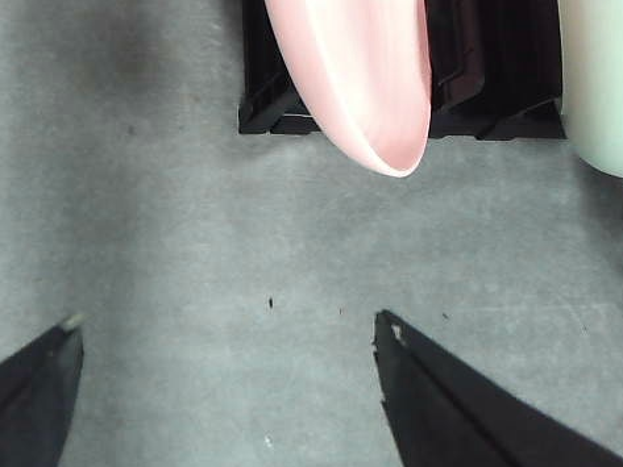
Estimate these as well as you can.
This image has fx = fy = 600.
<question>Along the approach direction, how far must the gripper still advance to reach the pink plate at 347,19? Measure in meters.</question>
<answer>0.221 m ahead.</answer>
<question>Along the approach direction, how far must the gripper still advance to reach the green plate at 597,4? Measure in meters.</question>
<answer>0.174 m ahead.</answer>
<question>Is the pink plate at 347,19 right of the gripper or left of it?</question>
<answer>Looks like right.</answer>
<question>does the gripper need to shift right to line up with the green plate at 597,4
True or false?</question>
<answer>True.</answer>
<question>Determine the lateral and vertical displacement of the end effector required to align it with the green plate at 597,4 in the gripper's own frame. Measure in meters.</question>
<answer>You'd move 0.162 m to the right and 0.054 m up.</answer>
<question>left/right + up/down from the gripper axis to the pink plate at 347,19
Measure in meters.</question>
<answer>To center the pink plate at 347,19 on the tool axis, the gripper moves 0.060 m to the right and 0.044 m up.</answer>
